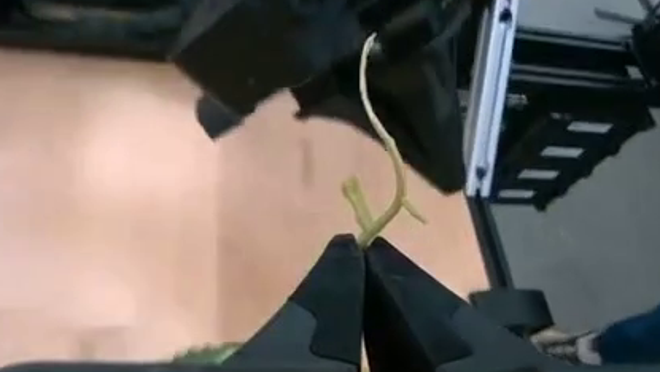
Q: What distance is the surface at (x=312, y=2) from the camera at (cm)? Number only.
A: 16.8
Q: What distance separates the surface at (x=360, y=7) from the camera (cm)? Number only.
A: 18.7
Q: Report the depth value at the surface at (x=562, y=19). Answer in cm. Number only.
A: 210.8
